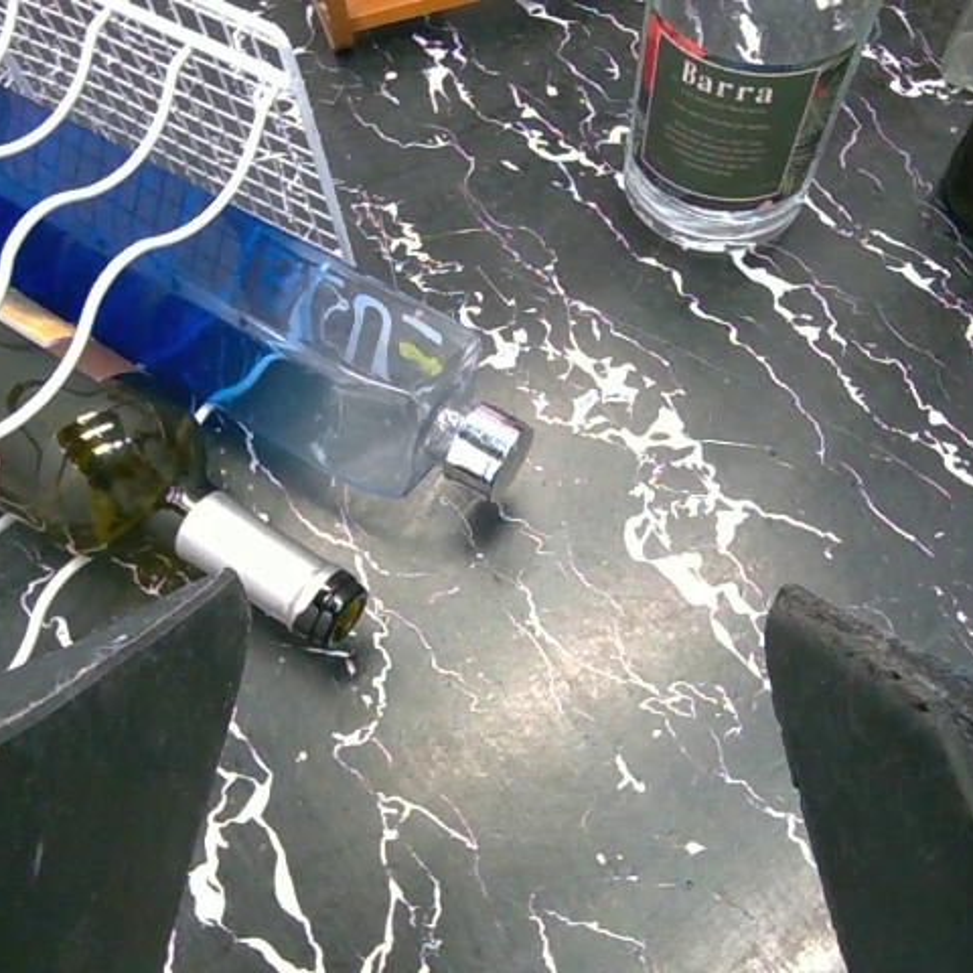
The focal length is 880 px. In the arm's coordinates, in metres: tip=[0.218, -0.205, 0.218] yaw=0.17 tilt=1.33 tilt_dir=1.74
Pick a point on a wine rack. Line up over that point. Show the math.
Wine rack: at (151, 55)
Going straight down, the gripper lands at: (502, 775)
Error right in the image ≈ -0.135 m
Error up in the image ≈ 0.245 m
Image right, in the arm's axes = (cos(yaw), sin(yaw)) = (cos(0.17), sin(0.17)) = (0.986, 0.169)
Image up, in the arm's axes = (-sin(yaw), cos(yaw)) = (-0.169, 0.986)
Move = error right · image right + error up · image up = -0.135 · (0.986, 0.169) + 0.245 · (-0.169, 0.986) = (-0.175, 0.219) m
New position = tip + move = (0.218, -0.205) + (-0.175, 0.219) = (0.043, 0.014) m
Length of the move = √((-0.175)² + 0.219²) = 0.280 m
Lined up before moving (within 0.02 m)? 0.280 ≥ 0.02, so no
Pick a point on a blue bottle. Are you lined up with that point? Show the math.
Blue bottle: at (258, 325)
Going straight down, the gripper lands at: (502, 775)
Error right in the image ≈ -0.092 m
Error up in the image ≈ 0.150 m
Image right, in the arm's axes = (cos(yaw), sin(yaw)) = (cos(0.17), sin(0.17)) = (0.986, 0.169)
Image up, in the arm's axes = (-sin(yaw), cos(yaw)) = (-0.169, 0.986)
Move = error right · image right + error up · image up = -0.092 · (0.986, 0.169) + 0.150 · (-0.169, 0.986) = (-0.116, 0.132) m
New position = tip + move = (0.218, -0.205) + (-0.116, 0.132) = (0.102, -0.073) m
Length of the move = √((-0.116)² + 0.132²) = 0.176 m
Lined up (within 0.02 m)? 0.176 ≥ 0.02, so no
